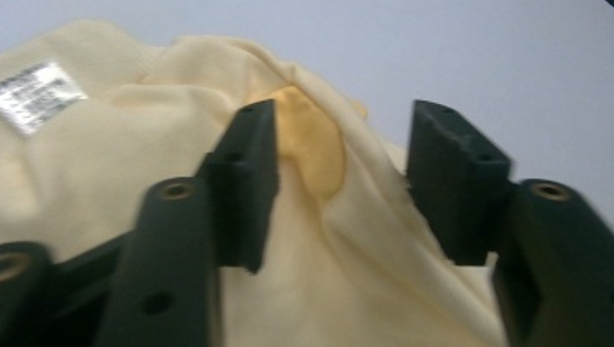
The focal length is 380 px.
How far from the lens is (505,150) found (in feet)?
0.735

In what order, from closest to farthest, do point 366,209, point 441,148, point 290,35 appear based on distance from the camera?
point 441,148, point 366,209, point 290,35

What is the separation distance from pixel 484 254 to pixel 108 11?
0.656 ft

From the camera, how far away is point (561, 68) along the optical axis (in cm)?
27.8

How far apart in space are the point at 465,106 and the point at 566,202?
0.172 meters

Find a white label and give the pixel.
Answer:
[33,92]

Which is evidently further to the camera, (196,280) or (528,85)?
(528,85)

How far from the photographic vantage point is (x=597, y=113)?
26.7cm

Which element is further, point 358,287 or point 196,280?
point 358,287

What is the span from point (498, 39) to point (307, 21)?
0.489 ft

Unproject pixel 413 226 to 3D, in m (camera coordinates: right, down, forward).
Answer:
(0.033, 0.016, 0.115)

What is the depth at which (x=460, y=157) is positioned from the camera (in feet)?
0.276

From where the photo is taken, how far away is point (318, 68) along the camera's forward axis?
211 millimetres

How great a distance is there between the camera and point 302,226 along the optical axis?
0.479 ft

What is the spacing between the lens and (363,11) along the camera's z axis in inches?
9.57

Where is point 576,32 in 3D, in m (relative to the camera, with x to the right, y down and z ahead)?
(0.229, -0.120, 0.309)

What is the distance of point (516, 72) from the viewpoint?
261 millimetres

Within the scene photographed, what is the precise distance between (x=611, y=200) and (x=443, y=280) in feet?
0.644
